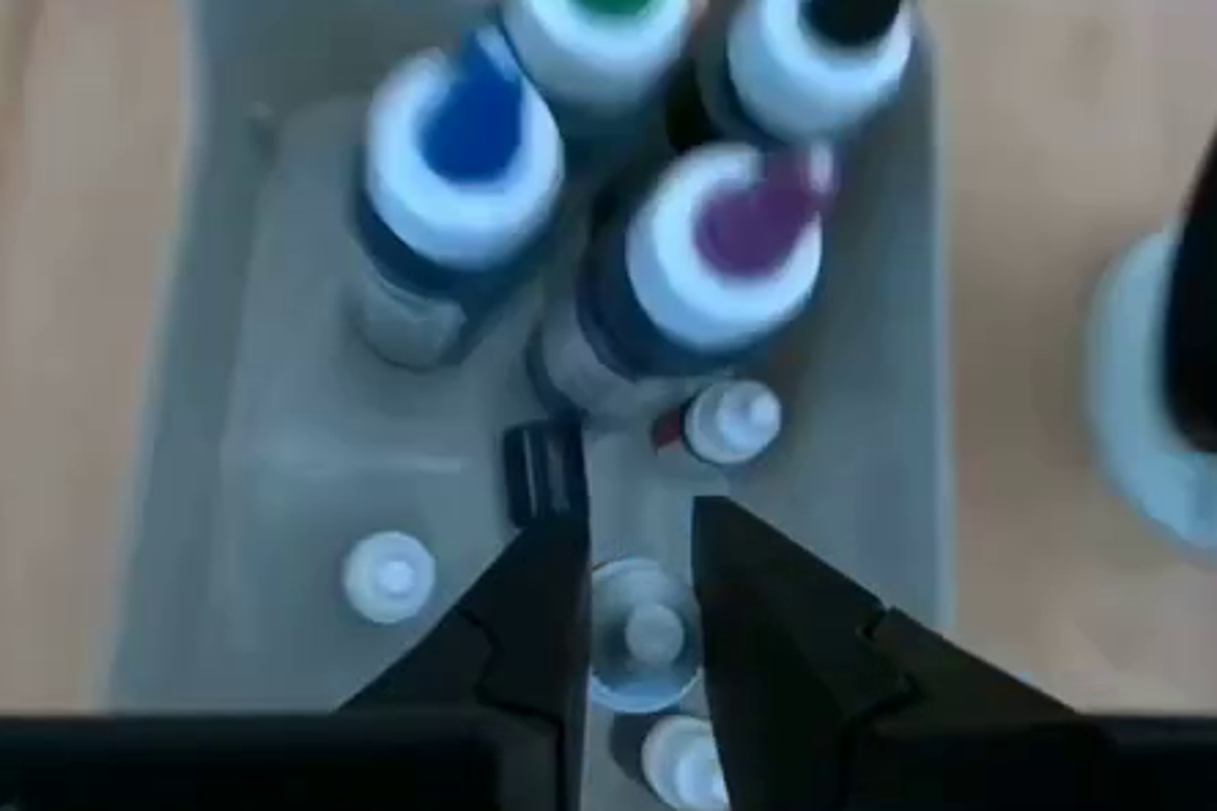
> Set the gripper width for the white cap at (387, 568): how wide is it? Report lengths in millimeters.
Roughly 19 mm
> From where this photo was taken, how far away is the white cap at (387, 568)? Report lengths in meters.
Roughly 0.191 m
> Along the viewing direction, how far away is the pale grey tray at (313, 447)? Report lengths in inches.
Roughly 8.2 in
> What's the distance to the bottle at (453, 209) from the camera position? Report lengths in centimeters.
Roughly 12.5 cm
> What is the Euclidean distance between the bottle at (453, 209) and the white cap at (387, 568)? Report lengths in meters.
Roughly 0.094 m
